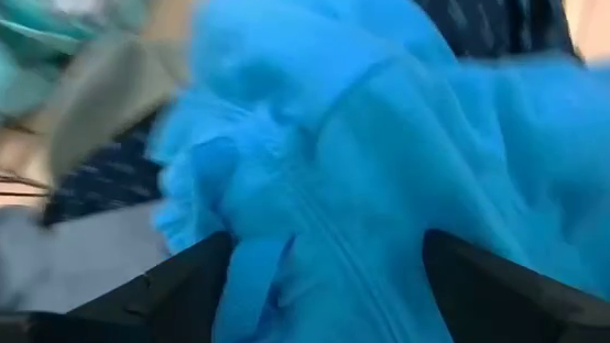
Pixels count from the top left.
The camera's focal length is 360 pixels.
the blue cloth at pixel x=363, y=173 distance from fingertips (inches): 1.0
